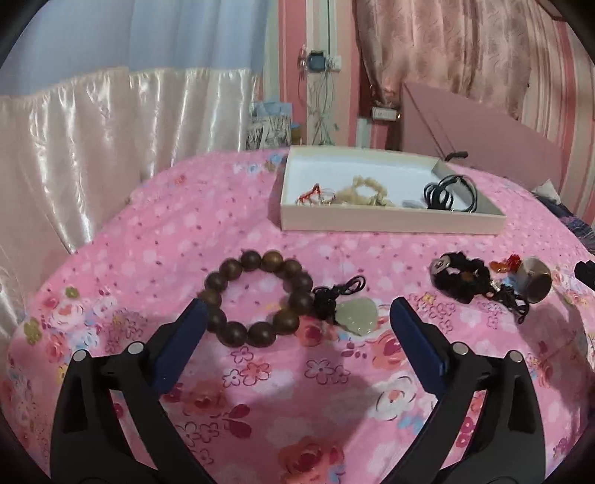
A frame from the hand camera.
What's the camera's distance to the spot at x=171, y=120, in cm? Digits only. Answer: 46.2
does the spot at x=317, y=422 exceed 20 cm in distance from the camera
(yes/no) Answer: no
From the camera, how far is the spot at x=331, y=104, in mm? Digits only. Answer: 1114
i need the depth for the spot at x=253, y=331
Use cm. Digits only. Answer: 14.4
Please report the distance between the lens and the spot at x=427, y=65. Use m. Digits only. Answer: 0.888
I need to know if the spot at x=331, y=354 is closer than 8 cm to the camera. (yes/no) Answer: no
